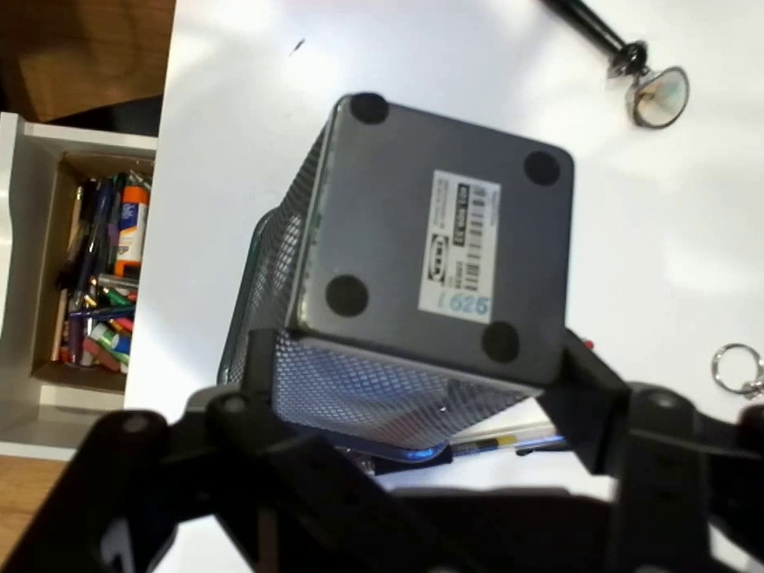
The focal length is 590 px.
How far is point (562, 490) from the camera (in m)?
0.293
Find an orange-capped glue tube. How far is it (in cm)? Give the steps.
Location: (133, 195)
Edge pixels: (127, 266), (136, 185)
Apparent size = √((136 - 127)² + (266 - 185)²) = 81 px
True size ≈ 8.7 cm
Depth = focal length × true size / apparent size = 590 × 8.7 / 81 = 63.4 cm
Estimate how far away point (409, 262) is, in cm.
13.8
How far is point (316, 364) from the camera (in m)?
0.146
